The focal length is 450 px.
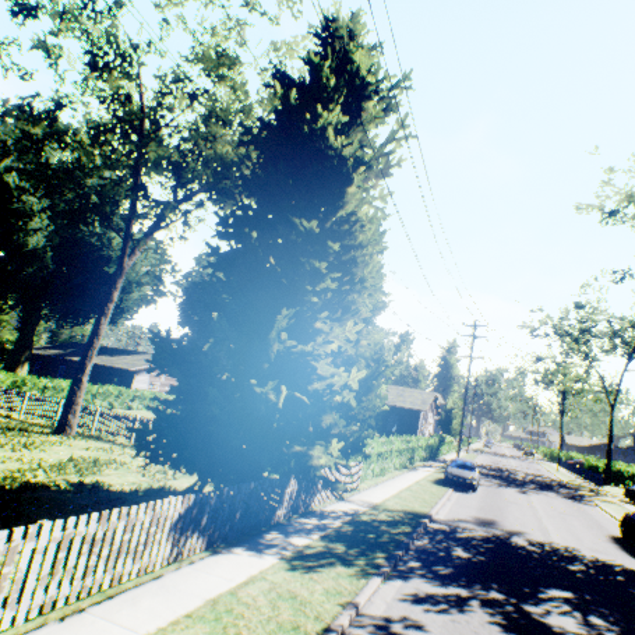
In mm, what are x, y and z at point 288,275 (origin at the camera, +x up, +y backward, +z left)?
(1174, -12756, 751)

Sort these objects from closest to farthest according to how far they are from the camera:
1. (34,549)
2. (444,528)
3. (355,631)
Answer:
(34,549) → (355,631) → (444,528)

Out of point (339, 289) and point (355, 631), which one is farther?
point (339, 289)

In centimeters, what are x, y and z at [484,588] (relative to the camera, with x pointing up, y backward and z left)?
(-620, -973, -386)

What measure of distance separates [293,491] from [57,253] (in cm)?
4398

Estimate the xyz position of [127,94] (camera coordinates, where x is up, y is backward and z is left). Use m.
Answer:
(9.73, -20.76, 8.11)

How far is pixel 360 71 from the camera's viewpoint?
1351cm

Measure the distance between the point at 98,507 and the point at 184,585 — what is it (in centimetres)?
518

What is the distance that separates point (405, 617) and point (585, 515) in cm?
2031

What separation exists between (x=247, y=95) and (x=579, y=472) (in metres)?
55.5

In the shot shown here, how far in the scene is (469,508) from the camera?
763 inches

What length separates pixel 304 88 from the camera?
13.8 meters

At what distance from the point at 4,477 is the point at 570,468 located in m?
65.8

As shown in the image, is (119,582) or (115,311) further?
(115,311)

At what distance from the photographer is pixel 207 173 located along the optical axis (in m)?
28.9

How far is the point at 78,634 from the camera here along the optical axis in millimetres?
6007

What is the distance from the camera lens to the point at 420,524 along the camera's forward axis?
1459cm

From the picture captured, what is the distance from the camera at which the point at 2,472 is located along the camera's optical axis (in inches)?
548

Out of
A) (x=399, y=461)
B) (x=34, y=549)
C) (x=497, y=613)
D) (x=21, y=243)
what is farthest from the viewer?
(x=21, y=243)

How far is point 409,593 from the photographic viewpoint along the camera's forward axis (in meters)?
8.90

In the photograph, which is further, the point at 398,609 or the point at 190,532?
the point at 190,532

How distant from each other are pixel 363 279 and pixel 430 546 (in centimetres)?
799

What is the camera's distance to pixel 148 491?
14.1 metres
